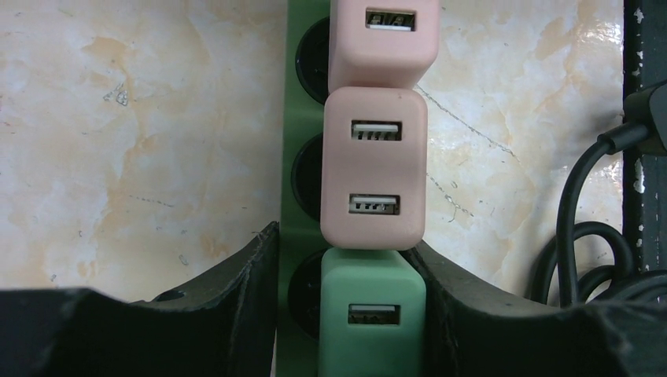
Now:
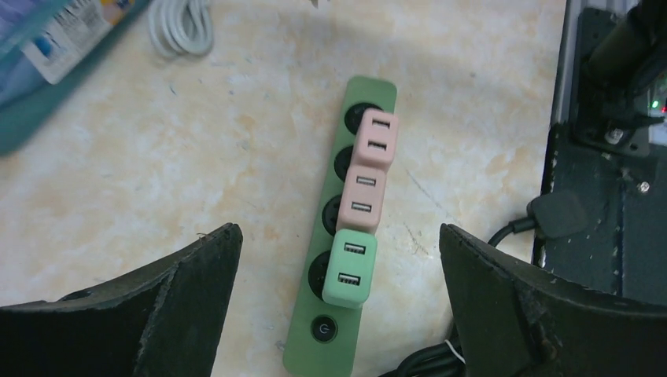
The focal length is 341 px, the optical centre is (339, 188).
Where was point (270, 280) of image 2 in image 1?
hidden
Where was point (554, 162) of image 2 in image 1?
[640, 15]
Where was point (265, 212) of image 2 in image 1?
[193, 212]
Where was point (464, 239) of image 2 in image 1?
on the gripper
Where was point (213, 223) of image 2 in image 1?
[108, 255]
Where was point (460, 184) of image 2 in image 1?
[502, 85]
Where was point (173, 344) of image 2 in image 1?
on the gripper
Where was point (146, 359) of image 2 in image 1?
on the gripper
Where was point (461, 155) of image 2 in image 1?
[494, 33]
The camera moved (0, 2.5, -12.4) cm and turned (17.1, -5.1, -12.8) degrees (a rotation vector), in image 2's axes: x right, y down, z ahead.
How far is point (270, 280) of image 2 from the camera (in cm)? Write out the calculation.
Same point in image 1: hidden, so can't triangulate
Depth by eye ≈ 26.1 cm
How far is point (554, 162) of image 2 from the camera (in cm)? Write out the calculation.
Same point in image 1: (640, 15)
Lens distortion: small
Corrected for the turn = (640, 15) rotated by (-17.1, 5.1, 12.8) degrees = (694, 191)
Shift in x = 694 - 554 = 140 px
Pixels from centre = 694 - 339 = 355 px
Depth = (focal length · move right - pixels from centre · move ahead) / shift = (341 · 0 - 355 · (-12.4)) / 140 = (0 - (-4402)) / 140 = 4402 / 140 = 31.4 cm
